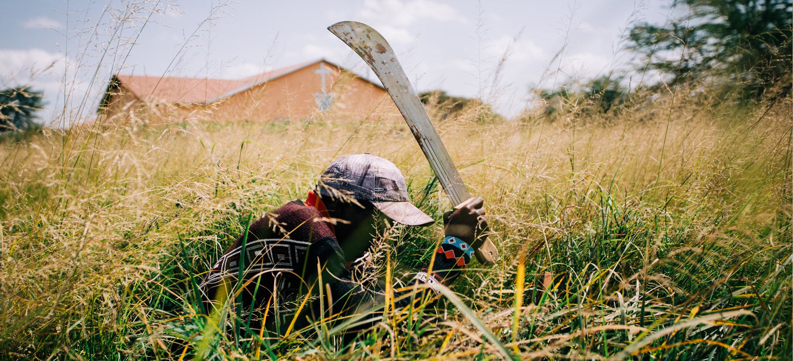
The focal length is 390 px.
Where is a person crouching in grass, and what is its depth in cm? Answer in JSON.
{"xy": [330, 248], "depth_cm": 79.2}
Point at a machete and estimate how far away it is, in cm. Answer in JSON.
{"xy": [410, 111], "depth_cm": 91.0}
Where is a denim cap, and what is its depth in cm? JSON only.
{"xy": [372, 186], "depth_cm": 88.2}
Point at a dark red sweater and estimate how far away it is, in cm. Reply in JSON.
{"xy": [298, 264], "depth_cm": 80.9}
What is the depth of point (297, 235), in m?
0.809
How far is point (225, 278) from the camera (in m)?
0.792
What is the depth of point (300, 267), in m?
0.813
